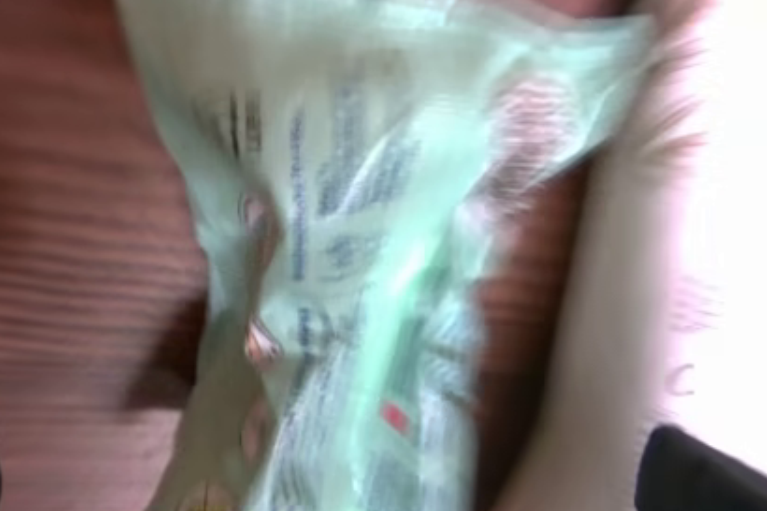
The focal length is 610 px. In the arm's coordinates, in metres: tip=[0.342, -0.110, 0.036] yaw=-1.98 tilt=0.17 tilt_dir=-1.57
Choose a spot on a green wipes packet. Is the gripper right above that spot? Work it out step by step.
Green wipes packet: pixel (373, 94)
Where the gripper would land: (293, 422)
Offset right in the image ~ 0.011 m
Offset up in the image ~ 0.055 m
Image right, in the arm's axes = (cos(yaw), sin(yaw)) = (cos(-1.98), sin(-1.98)) = (-0.398, -0.917)
Image up, in the arm's axes = (-sin(yaw), cos(yaw)) = (0.917, -0.398)
Move = offset right * image right + offset up * image up = 0.011 * (-0.398, -0.917) + 0.055 * (0.917, -0.398) = (0.046, -0.032) m
New position = tip + move = (0.342, -0.110) + (0.046, -0.032) = (0.388, -0.142) m
Distance to move = sqrt(0.046**2 + (-0.032)**2) = 0.056 m
Lined up (within 0.02 m)? 0.056 >= 0.02, so no
